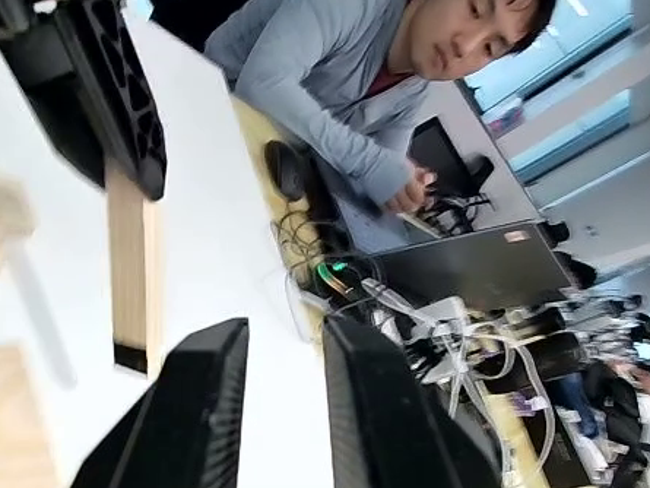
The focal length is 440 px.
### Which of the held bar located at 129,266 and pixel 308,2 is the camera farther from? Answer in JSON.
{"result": "pixel 308,2"}

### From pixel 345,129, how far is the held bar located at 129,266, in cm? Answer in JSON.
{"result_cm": 63.2}

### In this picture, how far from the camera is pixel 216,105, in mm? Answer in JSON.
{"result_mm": 635}

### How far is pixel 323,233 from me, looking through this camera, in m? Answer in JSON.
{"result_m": 0.690}

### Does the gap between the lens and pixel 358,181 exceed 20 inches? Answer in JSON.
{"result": true}

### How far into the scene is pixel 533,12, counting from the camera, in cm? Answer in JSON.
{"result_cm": 77.5}

